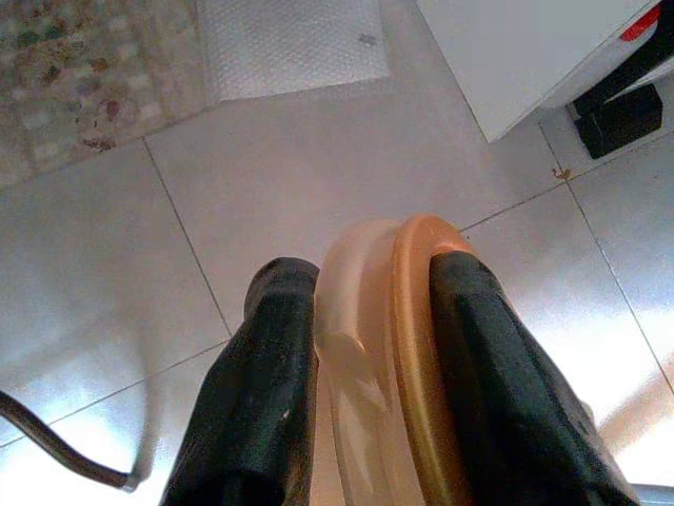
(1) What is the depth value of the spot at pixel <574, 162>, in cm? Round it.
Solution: roughly 72 cm
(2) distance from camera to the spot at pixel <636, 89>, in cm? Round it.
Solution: roughly 68 cm
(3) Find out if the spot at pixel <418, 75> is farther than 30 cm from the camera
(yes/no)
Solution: yes
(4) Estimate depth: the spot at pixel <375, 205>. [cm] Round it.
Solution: roughly 69 cm
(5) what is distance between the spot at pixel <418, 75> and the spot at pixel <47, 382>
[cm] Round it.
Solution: roughly 75 cm
